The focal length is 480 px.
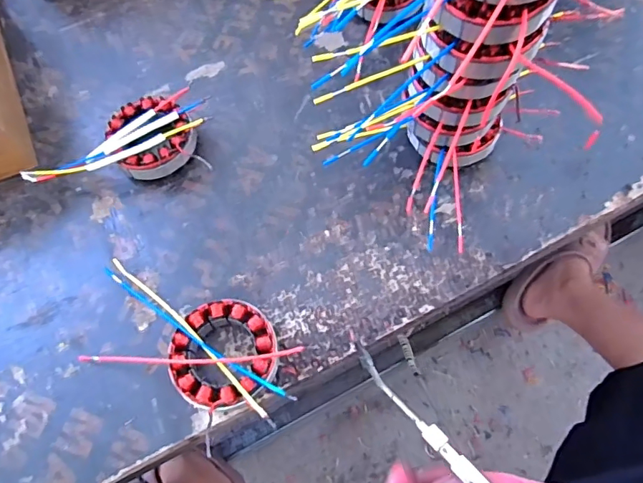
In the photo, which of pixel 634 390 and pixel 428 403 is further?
pixel 428 403

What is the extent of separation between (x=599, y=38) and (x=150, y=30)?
51.6 cm

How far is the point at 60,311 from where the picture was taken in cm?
43.7

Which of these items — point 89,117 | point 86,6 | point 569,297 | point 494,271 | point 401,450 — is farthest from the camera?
point 401,450

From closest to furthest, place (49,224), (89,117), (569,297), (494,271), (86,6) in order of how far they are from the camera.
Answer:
(494,271) → (49,224) → (89,117) → (86,6) → (569,297)

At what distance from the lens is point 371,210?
46.1 cm

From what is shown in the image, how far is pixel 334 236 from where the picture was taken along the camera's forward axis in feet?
1.486

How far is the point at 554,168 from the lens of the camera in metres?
0.467

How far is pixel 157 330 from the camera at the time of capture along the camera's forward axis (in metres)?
0.425

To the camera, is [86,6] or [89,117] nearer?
[89,117]

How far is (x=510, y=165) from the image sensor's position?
473 millimetres

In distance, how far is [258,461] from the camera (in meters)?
0.878

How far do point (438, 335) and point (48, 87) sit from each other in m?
0.662

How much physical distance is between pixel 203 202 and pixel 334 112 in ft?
0.551

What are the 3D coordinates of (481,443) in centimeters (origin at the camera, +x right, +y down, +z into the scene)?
(29.1, 36.7, 86.9)

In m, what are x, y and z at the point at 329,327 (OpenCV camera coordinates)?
(0.007, 0.075, 0.418)

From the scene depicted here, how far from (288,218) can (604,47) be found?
0.389 m

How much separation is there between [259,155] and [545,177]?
0.286 m

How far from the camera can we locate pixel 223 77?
54.1 cm

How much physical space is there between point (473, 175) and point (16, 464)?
0.474m

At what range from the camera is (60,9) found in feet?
1.976

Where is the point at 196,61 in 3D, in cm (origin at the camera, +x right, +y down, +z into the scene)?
(-14.5, -20.9, 55.5)

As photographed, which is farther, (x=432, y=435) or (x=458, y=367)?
(x=458, y=367)
